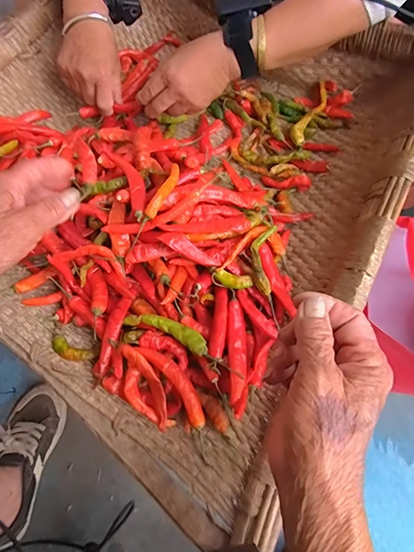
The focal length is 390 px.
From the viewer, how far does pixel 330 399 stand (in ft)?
0.690

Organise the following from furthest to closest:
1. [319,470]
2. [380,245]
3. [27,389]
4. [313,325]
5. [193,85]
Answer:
[27,389] > [193,85] > [380,245] > [313,325] > [319,470]

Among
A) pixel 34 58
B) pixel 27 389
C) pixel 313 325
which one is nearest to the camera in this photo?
pixel 313 325

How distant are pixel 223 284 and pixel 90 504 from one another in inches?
18.81

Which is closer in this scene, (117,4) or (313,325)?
(313,325)

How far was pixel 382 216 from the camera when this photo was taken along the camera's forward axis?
1.290 feet

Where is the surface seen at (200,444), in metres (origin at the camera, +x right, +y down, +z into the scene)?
(-0.006, 0.158, 0.362)

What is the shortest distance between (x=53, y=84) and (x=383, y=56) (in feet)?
1.587

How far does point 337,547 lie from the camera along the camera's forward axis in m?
0.191

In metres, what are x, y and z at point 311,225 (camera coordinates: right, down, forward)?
(0.130, -0.063, 0.481)

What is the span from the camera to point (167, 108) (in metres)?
0.512

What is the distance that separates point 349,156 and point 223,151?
17.0 cm

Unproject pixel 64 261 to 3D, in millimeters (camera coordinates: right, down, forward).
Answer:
(-153, -15, 415)

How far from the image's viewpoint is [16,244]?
0.270 meters

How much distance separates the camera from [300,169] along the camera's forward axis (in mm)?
530

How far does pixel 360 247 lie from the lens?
1.272 feet

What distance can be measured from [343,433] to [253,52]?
450mm

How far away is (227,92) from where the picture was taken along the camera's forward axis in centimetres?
59.9

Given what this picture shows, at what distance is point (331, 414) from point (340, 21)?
18.93 inches

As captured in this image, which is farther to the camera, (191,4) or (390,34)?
(191,4)

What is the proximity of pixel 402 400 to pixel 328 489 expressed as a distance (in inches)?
26.18

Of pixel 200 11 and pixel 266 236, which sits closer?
pixel 266 236

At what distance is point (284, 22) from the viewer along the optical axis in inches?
18.44
